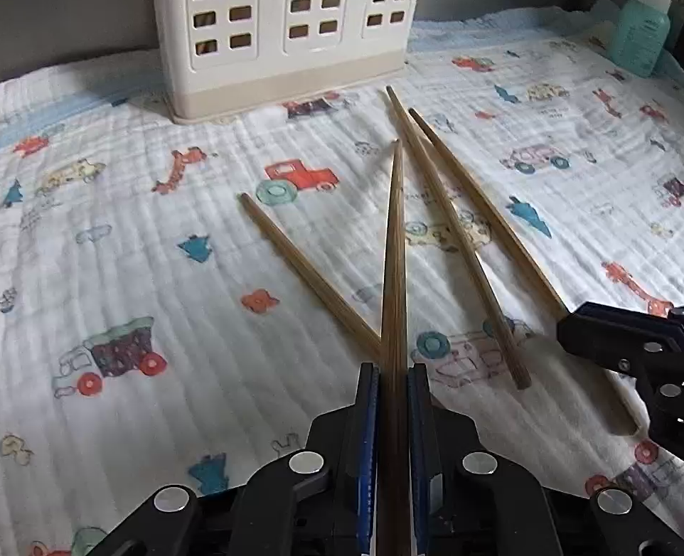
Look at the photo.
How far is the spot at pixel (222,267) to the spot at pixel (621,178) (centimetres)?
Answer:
My estimate is 27.3 centimetres.
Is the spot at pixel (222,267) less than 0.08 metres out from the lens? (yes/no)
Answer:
No
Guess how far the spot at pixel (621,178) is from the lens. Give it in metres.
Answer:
It's 0.264 metres away.
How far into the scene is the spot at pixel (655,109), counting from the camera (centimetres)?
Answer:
Its depth is about 35.6 centimetres.
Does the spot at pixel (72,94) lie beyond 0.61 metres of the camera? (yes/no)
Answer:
No
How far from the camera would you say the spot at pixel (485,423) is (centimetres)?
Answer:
Roughly 15.5 centimetres.
